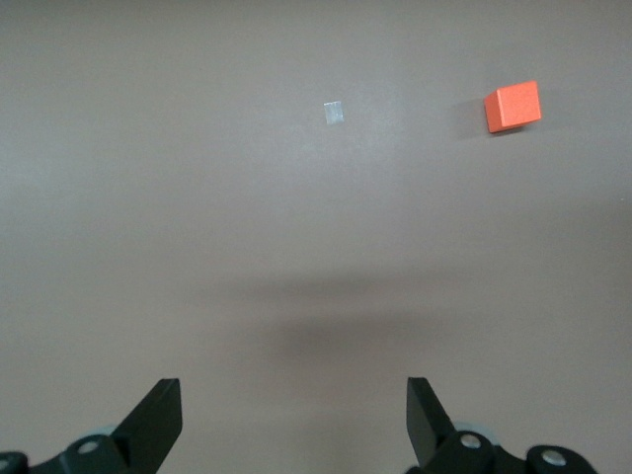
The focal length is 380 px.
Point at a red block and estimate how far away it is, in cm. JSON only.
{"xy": [512, 106], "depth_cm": 48.1}
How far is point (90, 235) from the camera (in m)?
0.59
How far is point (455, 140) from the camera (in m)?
0.54
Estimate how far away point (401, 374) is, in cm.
58.1
